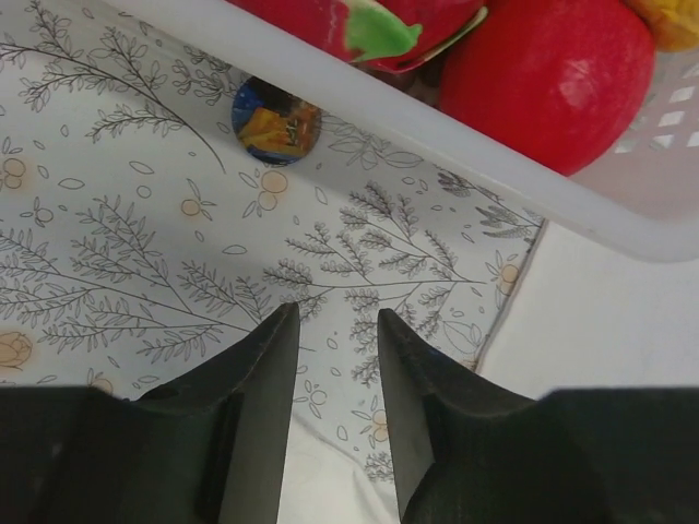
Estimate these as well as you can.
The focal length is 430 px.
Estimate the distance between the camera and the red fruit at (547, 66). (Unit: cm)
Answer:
14.4 cm
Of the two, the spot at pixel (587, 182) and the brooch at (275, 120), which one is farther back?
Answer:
The brooch at (275, 120)
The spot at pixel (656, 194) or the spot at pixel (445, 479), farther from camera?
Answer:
The spot at pixel (656, 194)
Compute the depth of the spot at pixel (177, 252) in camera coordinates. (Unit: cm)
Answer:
20.7 cm
